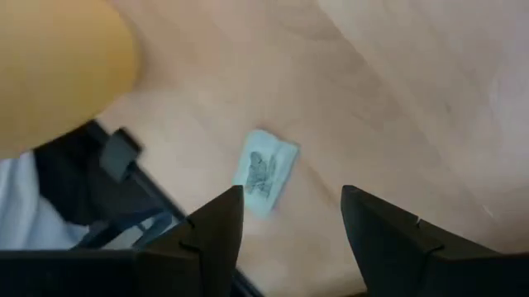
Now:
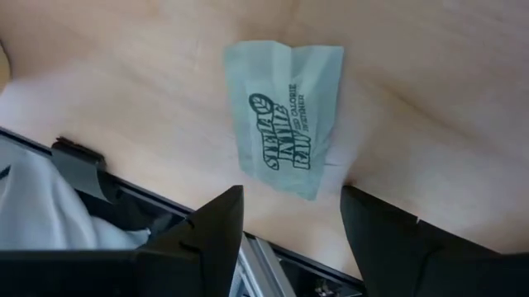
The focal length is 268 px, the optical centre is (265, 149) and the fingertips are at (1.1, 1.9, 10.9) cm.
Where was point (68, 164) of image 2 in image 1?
[116, 146]
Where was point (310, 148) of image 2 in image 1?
[270, 188]
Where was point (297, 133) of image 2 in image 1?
[267, 178]
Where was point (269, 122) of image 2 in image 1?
[255, 168]
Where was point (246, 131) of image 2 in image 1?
[243, 168]
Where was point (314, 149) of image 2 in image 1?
[273, 188]
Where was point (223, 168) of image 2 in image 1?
[218, 178]
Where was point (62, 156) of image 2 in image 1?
[116, 140]
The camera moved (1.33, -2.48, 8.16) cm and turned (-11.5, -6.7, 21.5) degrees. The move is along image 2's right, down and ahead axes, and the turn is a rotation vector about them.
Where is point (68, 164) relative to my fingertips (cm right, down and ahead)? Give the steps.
Same point in image 1: (116, 146)
Lens distortion: small
With the camera's turn undone = (116, 146) rotated by (11.5, 6.7, -21.5) degrees = (153, 141)
Parallax in x = 153 - 68 = 85 px
Pixels from centre = 153 - 265 = -112 px
Depth = (focal length * move right - pixels from centre * move ahead) / parallax = (268 * 1.33 - (-112) * 8.16) / 85 = (356.44 - (-913.92)) / 85 = 1270.36 / 85 = 14.9 cm
Right of the camera ~ -11.1 cm
Down from the camera ~ 0.9 cm
From the fingertips = (right, down, depth) - fingertips = (-11.1, 0.9, 14.9) - (1.1, 1.9, 10.9) = (-12.2, -1.0, 4.0) cm
Between the fingers? no
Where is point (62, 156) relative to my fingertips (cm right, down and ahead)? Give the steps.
Same point in image 1: (116, 140)
Lens distortion: small
With the camera's turn undone = (116, 140) rotated by (11.5, 6.7, -21.5) degrees = (150, 136)
Parallax in x = 150 - 62 = 88 px
Pixels from centre = 150 - 265 = -115 px
Depth = (focal length * move right - pixels from centre * move ahead) / parallax = (268 * 1.33 - (-115) * 8.16) / 88 = (356.44 - (-938.4)) / 88 = 1294.84 / 88 = 14.7 cm
Right of the camera ~ -11.3 cm
Down from the camera ~ 0.4 cm
From the fingertips = (right, down, depth) - fingertips = (-11.3, 0.4, 14.7) - (1.1, 1.9, 10.9) = (-12.4, -1.5, 3.8) cm
Between the fingers? no
